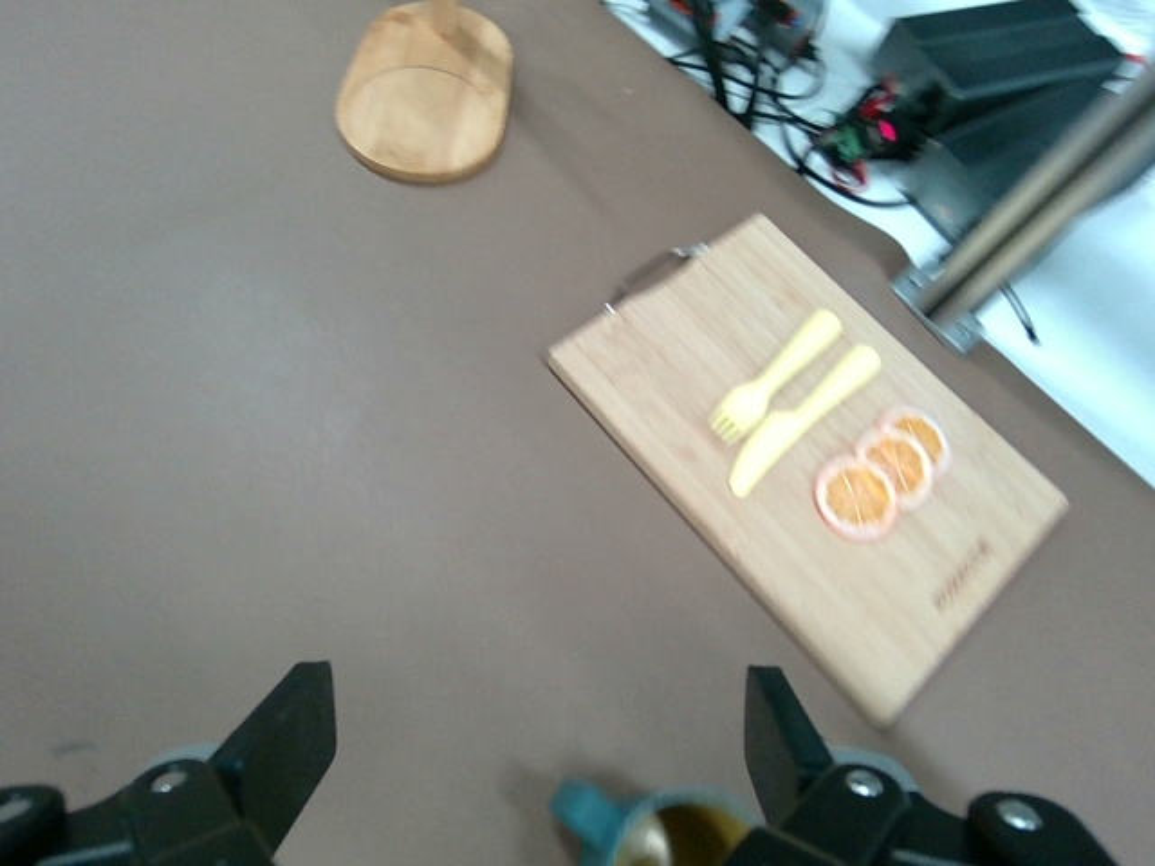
Which of the image's two halves, right or left, should you print if you want the part of the bamboo cutting board at (879, 608) in the print?
Right
Which side of the frame should the arm head for if it wants to avoid the bamboo cutting board at (879, 608): right or left?
Left
